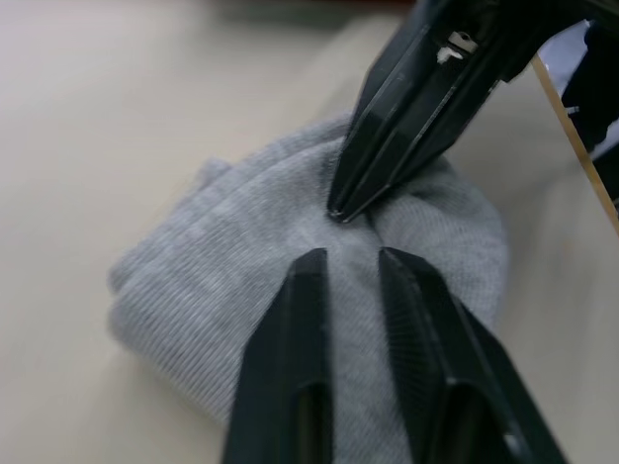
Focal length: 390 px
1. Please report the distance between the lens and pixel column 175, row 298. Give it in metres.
~0.083 metres
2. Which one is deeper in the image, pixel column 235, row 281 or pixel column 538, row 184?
pixel column 538, row 184
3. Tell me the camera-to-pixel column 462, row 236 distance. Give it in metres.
~0.103 metres
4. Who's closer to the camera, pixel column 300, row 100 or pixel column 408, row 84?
pixel column 408, row 84
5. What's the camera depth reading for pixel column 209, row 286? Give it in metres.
~0.087 metres
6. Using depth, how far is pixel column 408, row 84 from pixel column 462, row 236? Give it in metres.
~0.044 metres
